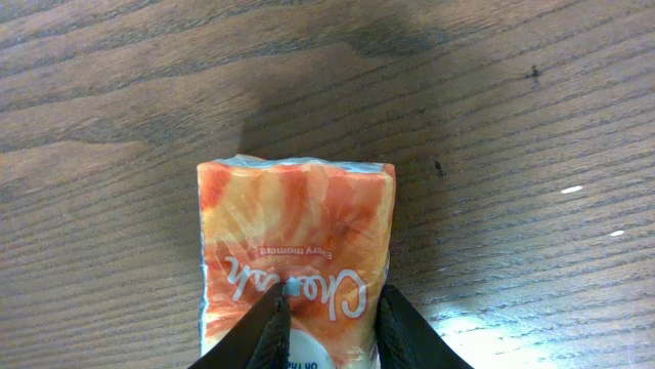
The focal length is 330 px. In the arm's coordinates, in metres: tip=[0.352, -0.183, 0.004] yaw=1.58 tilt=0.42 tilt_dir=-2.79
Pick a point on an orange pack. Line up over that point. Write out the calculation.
Orange pack: pixel (297, 211)
Where the gripper would land: (326, 302)
Error right in the image ≈ -0.006 m
Error up in the image ≈ 0.027 m
Image right, in the arm's axes = (cos(yaw), sin(yaw)) = (cos(1.58), sin(1.58)) = (-0.009, 1.000)
Image up, in the arm's axes = (-sin(yaw), cos(yaw)) = (-1.000, -0.009)
Move = error right × image right + error up × image up = -0.006 × (-0.009, 1.000) + 0.027 × (-1.000, -0.009) = (-0.027, -0.006) m
Goal = tip + move = (0.352, -0.183) + (-0.027, -0.006) = (0.325, -0.189) m
Length of the move = √((-0.027)² + (-0.006)²) = 0.028 m
Lined up to begin with (within 0.02 m)? 0.028 ≥ 0.02, so no
